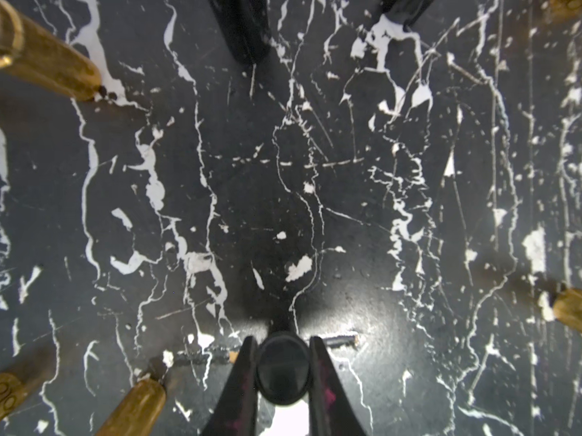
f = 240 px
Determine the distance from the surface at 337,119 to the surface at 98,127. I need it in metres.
0.108 m.
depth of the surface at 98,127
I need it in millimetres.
108 mm.
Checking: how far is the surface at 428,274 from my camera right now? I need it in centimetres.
11.7 cm.
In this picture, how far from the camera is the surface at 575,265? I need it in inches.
4.6 in.
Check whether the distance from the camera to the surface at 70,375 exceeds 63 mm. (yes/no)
Yes.
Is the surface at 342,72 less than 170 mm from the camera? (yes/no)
Yes.
